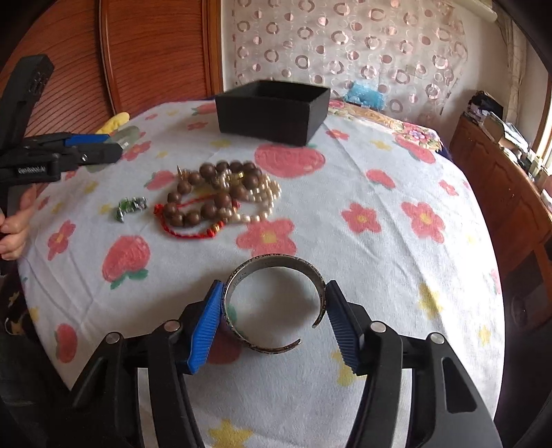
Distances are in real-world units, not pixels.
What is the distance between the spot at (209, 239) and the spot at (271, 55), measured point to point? about 2.241 metres
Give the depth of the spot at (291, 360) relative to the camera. about 0.102 metres
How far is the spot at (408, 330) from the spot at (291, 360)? about 0.079 metres
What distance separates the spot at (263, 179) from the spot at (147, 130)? about 0.283 metres
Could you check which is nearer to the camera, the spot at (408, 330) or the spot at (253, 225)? the spot at (408, 330)
